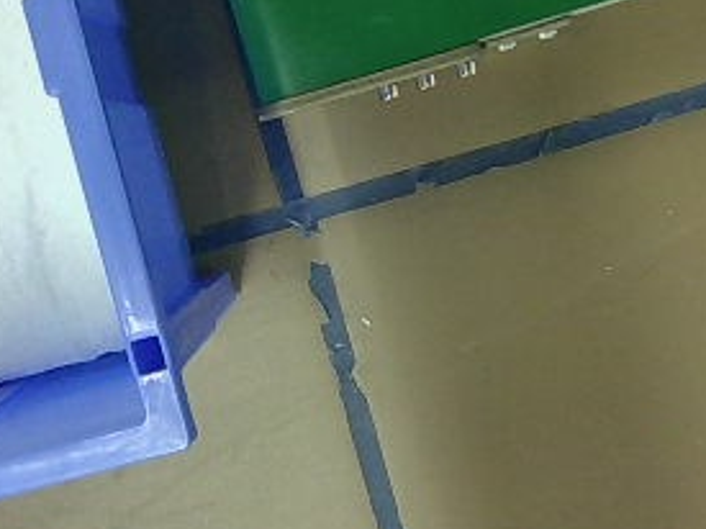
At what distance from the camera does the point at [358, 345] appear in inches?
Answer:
19.4 inches
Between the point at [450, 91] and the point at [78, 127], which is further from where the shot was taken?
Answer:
The point at [450, 91]
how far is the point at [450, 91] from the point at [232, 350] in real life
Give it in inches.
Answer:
5.5 inches
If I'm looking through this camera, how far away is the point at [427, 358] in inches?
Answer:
19.4 inches
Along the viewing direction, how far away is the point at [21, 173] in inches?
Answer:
18.1 inches
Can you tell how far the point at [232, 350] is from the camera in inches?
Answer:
19.5 inches
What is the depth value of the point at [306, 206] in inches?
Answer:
19.2 inches
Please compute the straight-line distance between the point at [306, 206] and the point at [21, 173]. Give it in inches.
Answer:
4.4 inches
